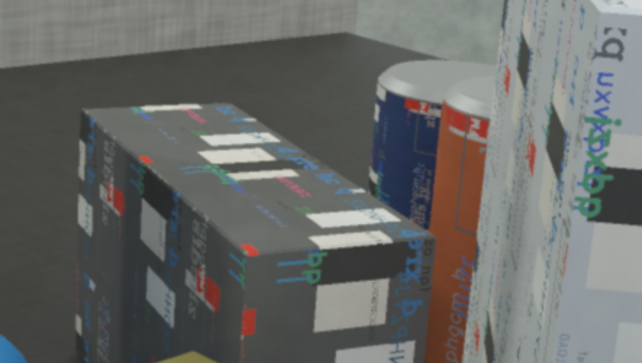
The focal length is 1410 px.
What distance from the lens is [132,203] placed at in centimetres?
49.0

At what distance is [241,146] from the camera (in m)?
0.51

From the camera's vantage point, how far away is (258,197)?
0.45 metres

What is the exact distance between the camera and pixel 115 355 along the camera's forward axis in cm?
52.1

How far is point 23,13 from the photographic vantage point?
3.410 ft

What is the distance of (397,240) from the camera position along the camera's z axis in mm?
421

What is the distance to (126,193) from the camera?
496mm

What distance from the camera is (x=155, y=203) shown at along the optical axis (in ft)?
1.53

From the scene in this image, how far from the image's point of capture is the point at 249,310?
1.331 ft
